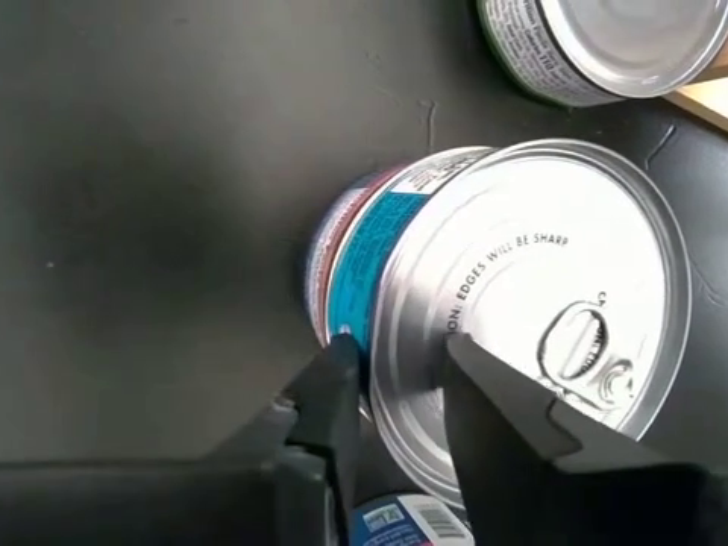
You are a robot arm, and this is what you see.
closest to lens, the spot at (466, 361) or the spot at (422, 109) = The spot at (466, 361)
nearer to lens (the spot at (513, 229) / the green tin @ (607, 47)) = The spot at (513, 229)
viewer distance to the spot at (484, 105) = 7 inches
